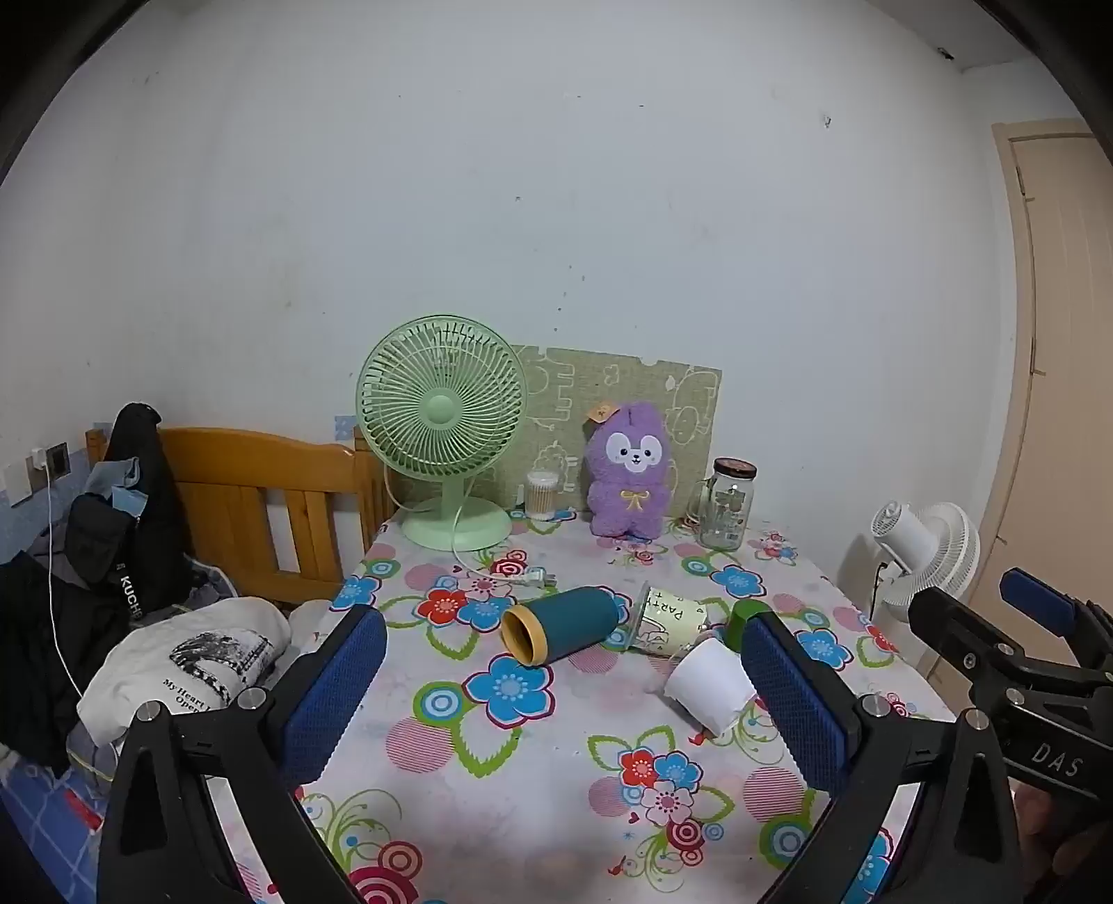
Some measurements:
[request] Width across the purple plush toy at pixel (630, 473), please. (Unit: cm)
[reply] roughly 13.7 centimeters
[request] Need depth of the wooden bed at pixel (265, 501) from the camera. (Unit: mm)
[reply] roughly 710 millimeters
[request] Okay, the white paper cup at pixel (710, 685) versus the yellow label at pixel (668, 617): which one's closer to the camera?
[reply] the white paper cup
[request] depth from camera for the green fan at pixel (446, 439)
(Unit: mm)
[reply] roughly 507 millimeters
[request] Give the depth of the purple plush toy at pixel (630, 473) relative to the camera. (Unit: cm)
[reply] roughly 66.0 centimeters
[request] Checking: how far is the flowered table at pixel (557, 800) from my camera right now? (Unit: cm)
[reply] roughly 25.2 centimeters
